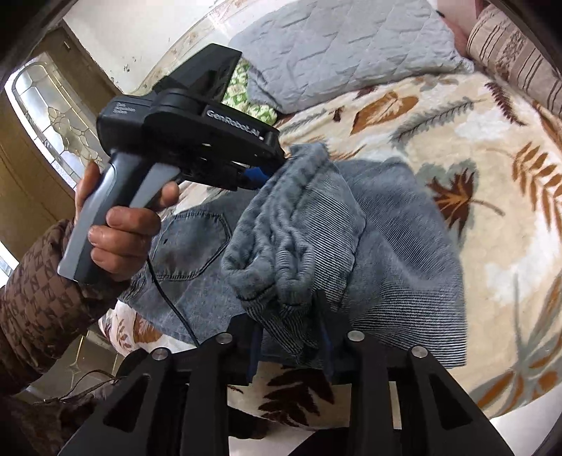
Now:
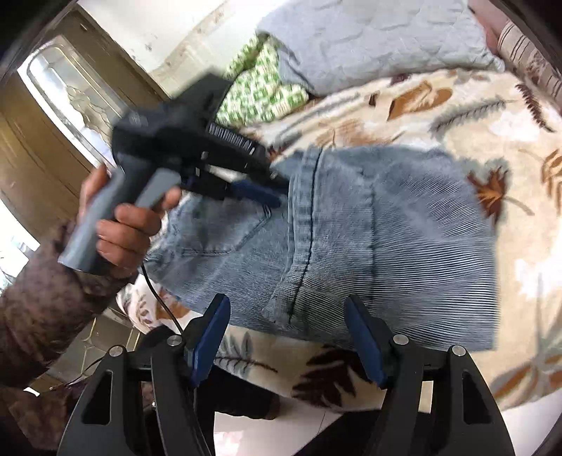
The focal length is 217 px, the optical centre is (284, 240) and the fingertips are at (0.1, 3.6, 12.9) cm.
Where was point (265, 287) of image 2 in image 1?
[225, 308]
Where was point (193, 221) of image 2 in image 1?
[161, 247]
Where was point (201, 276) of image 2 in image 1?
[168, 300]
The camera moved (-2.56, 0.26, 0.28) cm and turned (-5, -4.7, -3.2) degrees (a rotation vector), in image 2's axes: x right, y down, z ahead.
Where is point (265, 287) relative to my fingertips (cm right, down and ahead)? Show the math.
Same point in image 1: (225, 308)
Lens distortion: too large to triangulate
Estimated depth: about 20.1 cm
Right of the camera = (x - centre x) * depth / focal length = (265 - 284) * 20.1 / 217 = -1.8 cm
Down from the camera = (y - centre y) * depth / focal length = (287 - 240) * 20.1 / 217 = 4.4 cm
From the fingertips = (right, down, depth) - fingertips = (-1.8, 4.4, 20.1) - (0.1, 3.6, 12.9) = (-1.9, 0.8, 7.2) cm
Between the fingers? no
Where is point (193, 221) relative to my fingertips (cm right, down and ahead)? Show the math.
Same point in image 1: (161, 247)
Lens distortion: too large to triangulate
Estimated depth: about 29.2 cm
Right of the camera: about -13.2 cm
Down from the camera: about -2.7 cm
From the fingertips = (right, down, depth) - fingertips = (-13.2, -2.7, 29.2) - (0.1, 3.6, 12.9) = (-13.3, -6.3, 16.3) cm
Between the fingers? no
